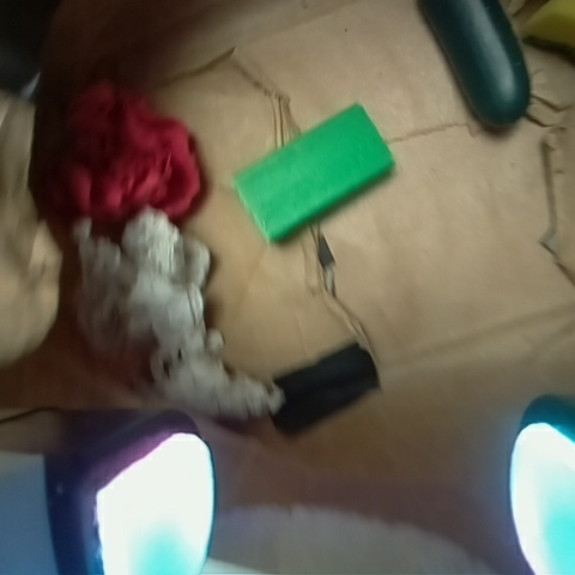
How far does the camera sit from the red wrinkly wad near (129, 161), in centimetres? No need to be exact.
14

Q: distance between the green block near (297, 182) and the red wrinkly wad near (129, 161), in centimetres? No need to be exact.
6

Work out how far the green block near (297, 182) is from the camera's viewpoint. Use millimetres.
155

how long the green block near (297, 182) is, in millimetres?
59

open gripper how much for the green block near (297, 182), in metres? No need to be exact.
0.03

